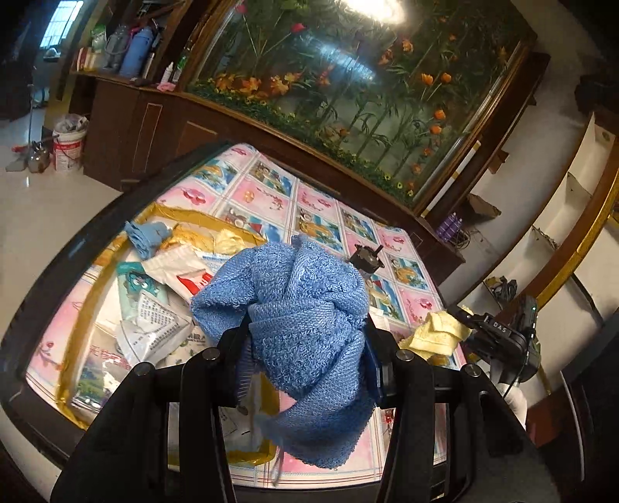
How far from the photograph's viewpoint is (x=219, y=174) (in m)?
0.50

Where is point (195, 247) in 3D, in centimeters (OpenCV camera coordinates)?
(-14.3, -0.8, 28.5)

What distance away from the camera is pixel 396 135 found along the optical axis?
137.3cm

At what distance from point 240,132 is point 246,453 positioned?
1.45 m

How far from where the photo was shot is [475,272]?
1.56 m

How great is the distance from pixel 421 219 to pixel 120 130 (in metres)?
2.24

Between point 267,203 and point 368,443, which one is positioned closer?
point 368,443

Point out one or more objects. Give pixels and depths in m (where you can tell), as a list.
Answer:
- yellow towel (437, 329): 0.297 m
- bunched blue towel (302, 310): 0.083 m
- gold-rimmed box (81, 317)
- flower aquarium (348, 85): 1.159 m

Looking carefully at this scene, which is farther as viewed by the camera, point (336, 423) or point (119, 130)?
point (119, 130)

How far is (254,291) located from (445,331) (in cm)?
31.6

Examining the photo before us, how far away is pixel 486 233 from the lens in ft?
5.10

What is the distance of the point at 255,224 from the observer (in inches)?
17.79

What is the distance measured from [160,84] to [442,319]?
5.544 feet

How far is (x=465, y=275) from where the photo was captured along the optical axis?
1634 millimetres

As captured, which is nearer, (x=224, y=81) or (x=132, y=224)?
(x=132, y=224)

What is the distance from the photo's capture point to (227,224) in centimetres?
33.1

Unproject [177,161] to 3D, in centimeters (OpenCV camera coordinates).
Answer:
(-30.0, -21.3, 46.8)

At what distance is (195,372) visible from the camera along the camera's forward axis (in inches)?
2.49
